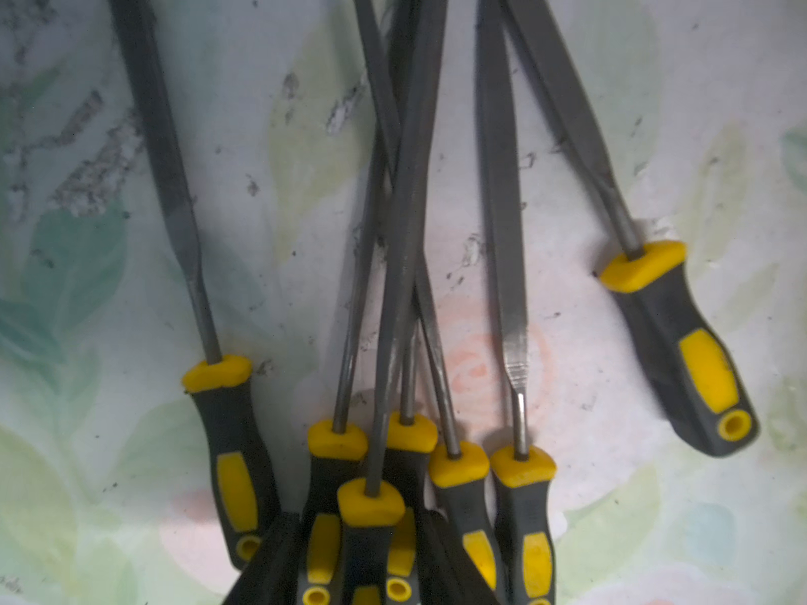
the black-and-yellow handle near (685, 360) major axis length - 5.6 centimeters
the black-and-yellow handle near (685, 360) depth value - 8.4 centimeters
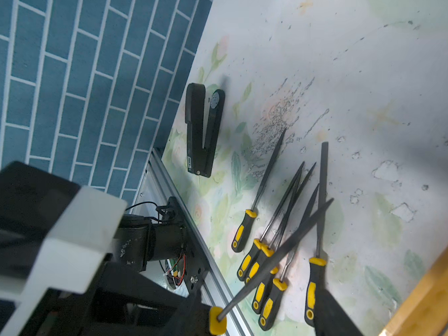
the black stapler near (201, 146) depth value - 39.8 centimeters
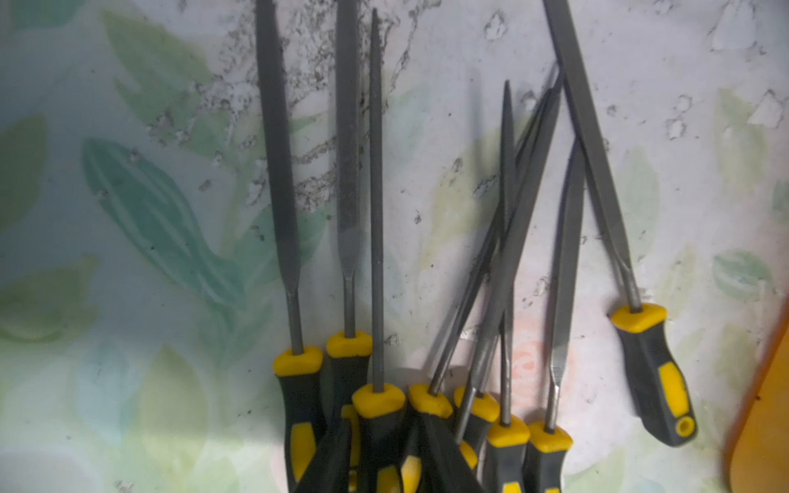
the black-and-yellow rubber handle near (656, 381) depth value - 11.0 centimeters
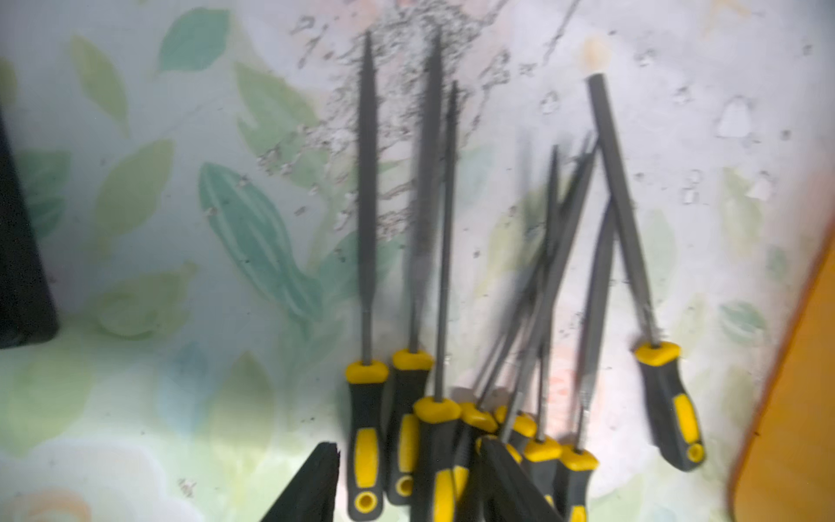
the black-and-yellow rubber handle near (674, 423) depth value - 13.3 centimeters
